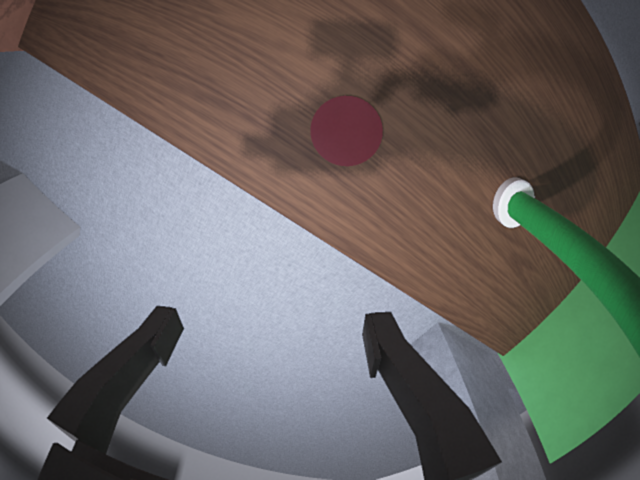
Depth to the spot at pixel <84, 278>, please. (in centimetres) The spot at pixel <84, 278> sits about 124.4 centimetres away.
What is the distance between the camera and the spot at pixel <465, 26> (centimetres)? About 25.4 centimetres.
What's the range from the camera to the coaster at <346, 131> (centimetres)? About 33.7 centimetres from the camera.
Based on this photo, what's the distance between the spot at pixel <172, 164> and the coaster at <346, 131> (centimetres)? The distance is about 90.7 centimetres.
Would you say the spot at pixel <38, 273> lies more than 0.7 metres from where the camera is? Yes.
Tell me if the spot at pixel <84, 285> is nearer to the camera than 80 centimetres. No.
